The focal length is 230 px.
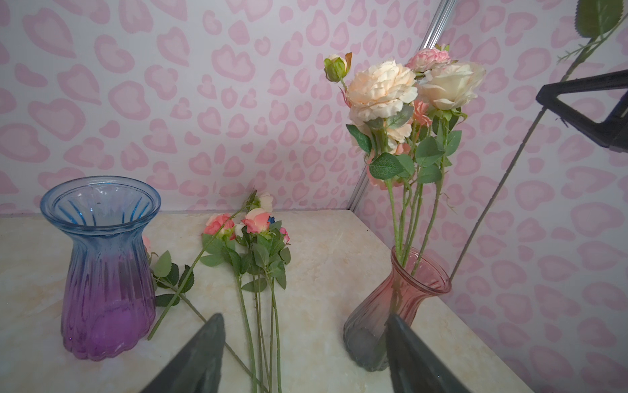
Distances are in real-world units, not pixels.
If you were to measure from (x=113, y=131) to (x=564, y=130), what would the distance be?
3.354ft

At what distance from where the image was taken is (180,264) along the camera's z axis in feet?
1.52

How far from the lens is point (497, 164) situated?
65.7cm

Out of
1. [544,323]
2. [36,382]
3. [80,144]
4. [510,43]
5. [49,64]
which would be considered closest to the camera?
[36,382]

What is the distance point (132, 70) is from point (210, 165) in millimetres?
249

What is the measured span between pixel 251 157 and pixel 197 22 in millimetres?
313

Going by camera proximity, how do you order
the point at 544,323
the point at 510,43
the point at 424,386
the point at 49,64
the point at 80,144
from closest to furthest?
the point at 424,386 < the point at 49,64 < the point at 80,144 < the point at 544,323 < the point at 510,43

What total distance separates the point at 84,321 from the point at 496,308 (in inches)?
35.01

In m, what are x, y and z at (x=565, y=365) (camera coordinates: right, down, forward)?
(0.584, 0.367, 0.554)

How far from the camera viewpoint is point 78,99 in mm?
407

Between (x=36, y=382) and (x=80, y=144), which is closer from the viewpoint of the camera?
(x=36, y=382)

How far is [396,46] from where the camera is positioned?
744 millimetres

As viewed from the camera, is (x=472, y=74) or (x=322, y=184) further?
(x=322, y=184)

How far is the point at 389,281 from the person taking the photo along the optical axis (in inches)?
15.78

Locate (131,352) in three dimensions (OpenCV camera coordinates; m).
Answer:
(-0.268, 0.213, 0.315)

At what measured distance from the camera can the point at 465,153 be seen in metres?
0.72

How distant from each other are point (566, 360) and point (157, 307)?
892 mm

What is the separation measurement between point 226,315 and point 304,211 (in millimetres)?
467

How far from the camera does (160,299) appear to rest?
37.9 centimetres

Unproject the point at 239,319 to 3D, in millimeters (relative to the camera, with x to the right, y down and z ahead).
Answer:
(-141, 216, 416)

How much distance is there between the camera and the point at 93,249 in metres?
0.23

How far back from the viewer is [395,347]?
0.09 meters

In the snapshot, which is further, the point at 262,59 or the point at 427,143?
the point at 262,59
